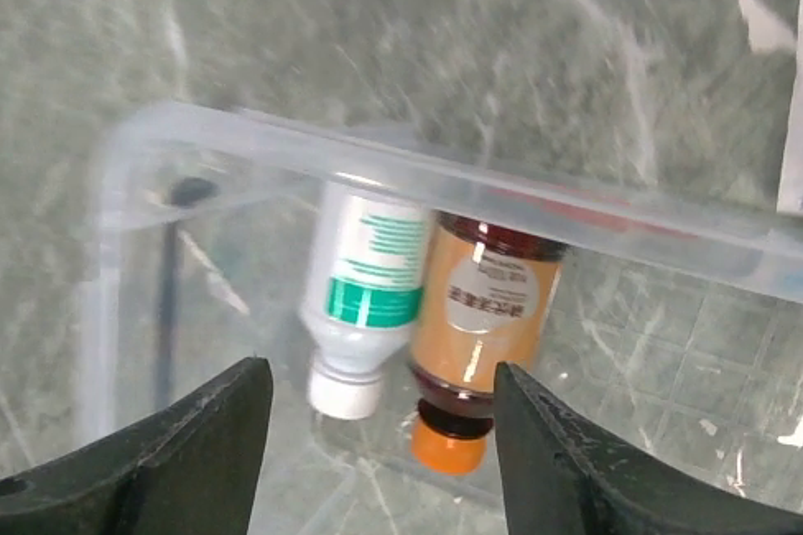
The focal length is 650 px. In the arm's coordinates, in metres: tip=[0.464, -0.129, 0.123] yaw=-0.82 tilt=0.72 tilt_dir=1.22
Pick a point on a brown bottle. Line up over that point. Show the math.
Brown bottle: pixel (478, 331)
Where the gripper would land: (487, 312)
Error right in the picture: about -0.003 m
Error up in the picture: about -0.007 m
Picture right, in the arm's axes = (cos(yaw), sin(yaw)) = (cos(-0.82), sin(-0.82)) = (0.682, -0.731)
Picture up, in the arm's axes = (-sin(yaw), cos(yaw)) = (0.731, 0.682)
Move = error right * picture right + error up * picture up = -0.003 * (0.682, -0.731) + (-0.007) * (0.731, 0.682) = (-0.007, -0.003) m
New position = tip + move = (0.464, -0.129) + (-0.007, -0.003) = (0.457, -0.132) m
Distance to move = sqrt((-0.007)^2 + (-0.003)^2) = 0.008 m
Lined up before moving (within 0.02 m)? 0.008 < 0.02, so yes
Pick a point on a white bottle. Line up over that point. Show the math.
White bottle: pixel (364, 295)
Where the gripper would land: (487, 312)
Error right in the picture: about -0.043 m
Error up in the picture: about 0.002 m
Picture right, in the arm's axes = (cos(yaw), sin(yaw)) = (cos(-0.82), sin(-0.82)) = (0.682, -0.731)
Picture up, in the arm's axes = (-sin(yaw), cos(yaw)) = (0.731, 0.682)
Move = error right * picture right + error up * picture up = -0.043 * (0.682, -0.731) + 0.002 * (0.731, 0.682) = (-0.028, 0.033) m
New position = tip + move = (0.464, -0.129) + (-0.028, 0.033) = (0.436, -0.096) m
Distance to move = sqrt((-0.028)^2 + 0.033^2) = 0.043 m
Lined up before moving (within 0.02 m)? 0.043 >= 0.02, so no
